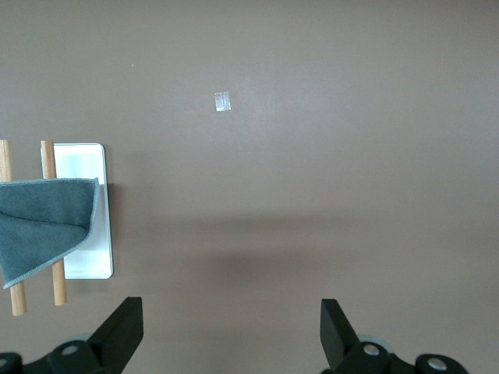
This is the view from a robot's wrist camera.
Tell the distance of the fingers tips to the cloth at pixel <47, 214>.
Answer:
38.2 cm
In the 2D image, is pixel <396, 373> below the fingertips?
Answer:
yes
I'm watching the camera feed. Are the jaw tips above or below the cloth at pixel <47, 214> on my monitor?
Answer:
below
